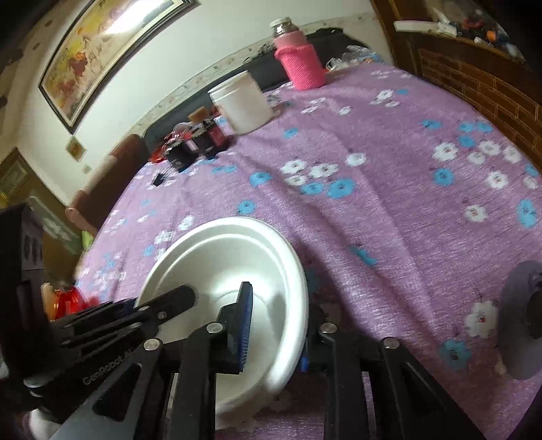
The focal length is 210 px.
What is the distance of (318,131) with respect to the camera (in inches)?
9.62

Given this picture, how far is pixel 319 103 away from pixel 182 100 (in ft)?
5.219

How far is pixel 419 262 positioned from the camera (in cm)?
10.7

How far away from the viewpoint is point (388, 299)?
0.343ft

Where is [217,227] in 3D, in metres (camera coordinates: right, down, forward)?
(-0.035, -0.004, 0.144)

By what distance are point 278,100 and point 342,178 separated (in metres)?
0.340

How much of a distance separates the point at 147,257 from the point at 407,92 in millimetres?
459

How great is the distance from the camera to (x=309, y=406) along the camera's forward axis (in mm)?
86

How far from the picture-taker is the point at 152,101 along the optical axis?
52.31 inches

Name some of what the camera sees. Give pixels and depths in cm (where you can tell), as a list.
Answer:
- bowl (236, 257): 14.6 cm
- grey disc-shaped dish (518, 319)

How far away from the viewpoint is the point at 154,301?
0.406 ft

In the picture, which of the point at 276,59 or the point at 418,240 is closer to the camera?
the point at 418,240

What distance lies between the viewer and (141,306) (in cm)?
11.7

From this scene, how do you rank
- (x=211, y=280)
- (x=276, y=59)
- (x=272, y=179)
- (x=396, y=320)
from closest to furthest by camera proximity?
(x=396, y=320) < (x=211, y=280) < (x=272, y=179) < (x=276, y=59)

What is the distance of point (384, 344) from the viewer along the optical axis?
0.064 m

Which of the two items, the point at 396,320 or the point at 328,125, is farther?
the point at 328,125

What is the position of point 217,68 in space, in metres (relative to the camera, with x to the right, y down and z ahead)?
(-0.380, -1.253, 1.176)

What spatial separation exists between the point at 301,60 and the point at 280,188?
335 mm
